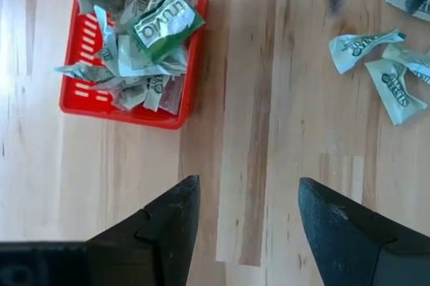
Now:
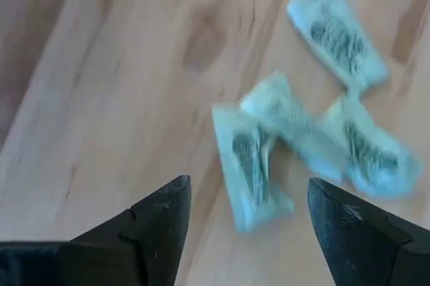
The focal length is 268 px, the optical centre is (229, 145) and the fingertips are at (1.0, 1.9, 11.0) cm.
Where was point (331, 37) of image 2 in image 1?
[421, 2]
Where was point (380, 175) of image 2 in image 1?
out of view
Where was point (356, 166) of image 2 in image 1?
out of view
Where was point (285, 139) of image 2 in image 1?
[411, 70]
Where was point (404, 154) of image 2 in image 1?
out of view
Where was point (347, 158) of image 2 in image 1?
out of view
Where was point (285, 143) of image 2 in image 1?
[412, 72]
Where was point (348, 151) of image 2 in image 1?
out of view
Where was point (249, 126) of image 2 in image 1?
[389, 66]
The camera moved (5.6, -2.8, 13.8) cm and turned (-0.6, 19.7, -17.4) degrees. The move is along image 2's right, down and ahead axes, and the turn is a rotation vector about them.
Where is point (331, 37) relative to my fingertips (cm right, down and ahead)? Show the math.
Match in image 1: (421, 2)
Lens distortion: small
With the camera's turn undone = (421, 2) rotated by (0.6, -19.7, 17.4) degrees = (334, 64)
Parallax in y = 64 − 37 = 27 px
Pixels from centre = 64 − 145 = -81 px
Depth = (focal length × move down − pixels from centre × move ahead) / parallax = (268 × (-2.8) − (-81) × 13.8) / 27 = (-750.4 − (-1117.8)) / 27 = 367.4 / 27 = 13.6 cm
Right of the camera = (x − centre x) × depth / focal length = (331 − 229) × 13.6 / 268 = 5.2 cm
Down from the camera = (y − centre y) × depth / focal length = (37 − 145) × 13.6 / 268 = -5.5 cm
Offset = (right, down, depth) − fingertips = (5.2, -5.5, 13.6) − (1.0, 1.9, 11.0) = (4.2, -7.4, 2.6) cm
Is that point where the fingertips would close? no
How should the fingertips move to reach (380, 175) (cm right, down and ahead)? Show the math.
Match in image 1: out of view, so can't triangulate
Depth ≈ 13.3 cm
Right of the camera = (x − centre x) × depth / focal length = (380 − 229) × 13.3 / 268 = 7.5 cm
Down from the camera = (y − centre y) × depth / focal length = (175 − 145) × 13.3 / 268 = 1.5 cm
Offset = (right, down, depth) − fingertips = (7.5, 1.5, 13.3) − (1.0, 1.9, 11.0) = (6.5, -0.4, 2.3) cm
Is that point where the fingertips would close? no
